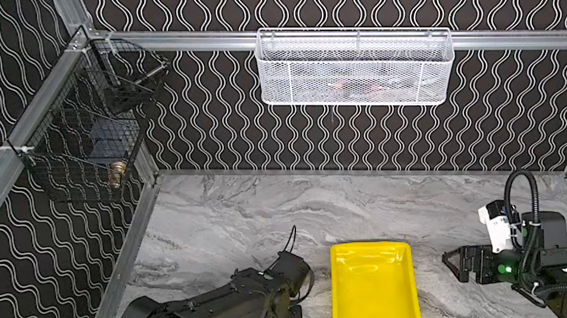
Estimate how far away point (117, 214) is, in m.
1.114
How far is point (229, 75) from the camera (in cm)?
105.2
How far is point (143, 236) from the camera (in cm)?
109.8
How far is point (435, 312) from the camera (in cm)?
96.8
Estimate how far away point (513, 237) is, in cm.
77.2
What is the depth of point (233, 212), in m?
1.144
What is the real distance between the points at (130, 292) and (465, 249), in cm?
73.5
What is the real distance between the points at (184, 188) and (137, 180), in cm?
14.8
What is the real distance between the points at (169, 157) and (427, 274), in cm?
76.0
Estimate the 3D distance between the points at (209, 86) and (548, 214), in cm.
80.5
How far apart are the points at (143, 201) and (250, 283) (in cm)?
71.7
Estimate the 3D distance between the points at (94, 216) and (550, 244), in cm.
93.9
